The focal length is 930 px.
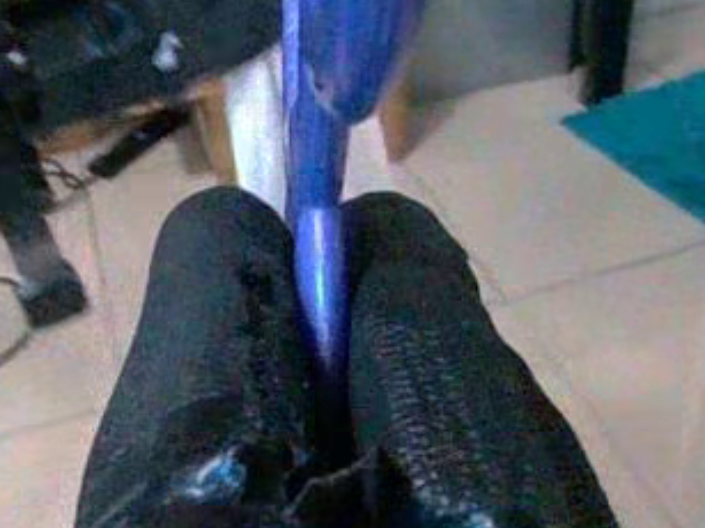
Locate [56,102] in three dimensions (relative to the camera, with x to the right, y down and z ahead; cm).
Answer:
(-6.5, -3.5, 19.6)

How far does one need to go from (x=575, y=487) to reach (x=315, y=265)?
0.025 meters

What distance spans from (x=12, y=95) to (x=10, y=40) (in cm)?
1.2

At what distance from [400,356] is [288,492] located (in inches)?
0.49

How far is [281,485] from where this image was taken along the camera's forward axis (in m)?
0.062

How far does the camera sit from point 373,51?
0.079 m

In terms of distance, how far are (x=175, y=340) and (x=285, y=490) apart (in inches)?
0.60

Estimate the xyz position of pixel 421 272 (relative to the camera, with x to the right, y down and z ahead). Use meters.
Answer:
(0.006, 0.001, 0.079)

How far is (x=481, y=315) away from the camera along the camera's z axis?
0.082 metres

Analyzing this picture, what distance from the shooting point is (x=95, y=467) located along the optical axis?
0.066m

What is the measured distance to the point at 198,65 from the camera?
0.676 feet

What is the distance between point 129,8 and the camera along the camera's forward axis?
0.196 m

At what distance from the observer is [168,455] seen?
0.062 meters

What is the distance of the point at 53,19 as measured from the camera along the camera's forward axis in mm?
192

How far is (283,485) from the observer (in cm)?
6.2

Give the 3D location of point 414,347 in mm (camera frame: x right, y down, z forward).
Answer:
(4, 6, 69)

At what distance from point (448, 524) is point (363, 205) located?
1.43 inches
